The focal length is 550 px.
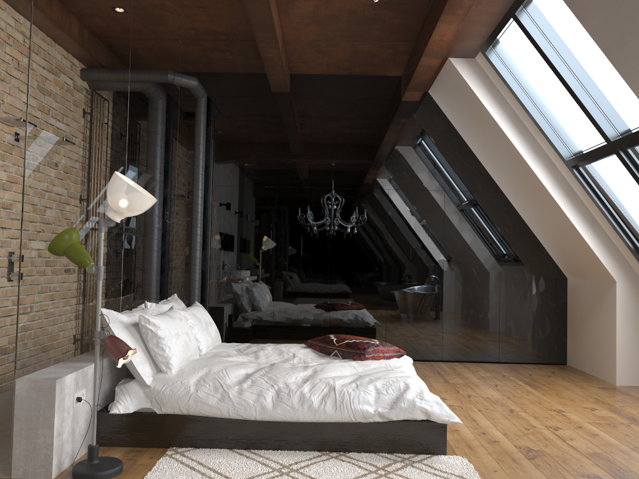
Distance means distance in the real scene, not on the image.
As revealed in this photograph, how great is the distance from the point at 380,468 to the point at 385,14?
382cm

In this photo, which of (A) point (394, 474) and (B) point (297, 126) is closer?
(A) point (394, 474)

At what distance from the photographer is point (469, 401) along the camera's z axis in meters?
4.56

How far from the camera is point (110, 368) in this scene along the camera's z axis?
3.51 meters

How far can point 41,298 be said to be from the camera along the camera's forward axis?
3.04m

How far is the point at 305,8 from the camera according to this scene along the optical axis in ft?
16.1

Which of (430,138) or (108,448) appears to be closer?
(108,448)

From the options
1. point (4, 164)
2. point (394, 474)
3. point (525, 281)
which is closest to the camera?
point (394, 474)

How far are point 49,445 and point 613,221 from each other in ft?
15.9

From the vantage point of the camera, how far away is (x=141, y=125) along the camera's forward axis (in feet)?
15.0

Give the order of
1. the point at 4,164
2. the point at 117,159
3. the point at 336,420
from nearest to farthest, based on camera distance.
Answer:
the point at 336,420
the point at 117,159
the point at 4,164

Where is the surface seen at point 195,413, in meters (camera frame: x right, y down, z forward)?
(-0.73, 1.02, 3.26)

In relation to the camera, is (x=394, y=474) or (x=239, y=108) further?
(x=239, y=108)

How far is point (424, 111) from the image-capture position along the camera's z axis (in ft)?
21.6

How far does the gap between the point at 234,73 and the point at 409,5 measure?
2.56 meters

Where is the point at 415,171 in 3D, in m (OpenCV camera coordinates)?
(1.14, -0.80, 6.54)

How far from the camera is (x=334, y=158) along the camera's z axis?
6.56m

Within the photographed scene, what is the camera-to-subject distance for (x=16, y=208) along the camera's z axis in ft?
15.2

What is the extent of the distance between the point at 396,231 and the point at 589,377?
2.55m

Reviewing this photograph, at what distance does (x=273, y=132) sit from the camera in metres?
6.59

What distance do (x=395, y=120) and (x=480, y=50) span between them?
1.51m

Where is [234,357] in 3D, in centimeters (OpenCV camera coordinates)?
(-62, 86, 404)

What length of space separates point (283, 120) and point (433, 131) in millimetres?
1783
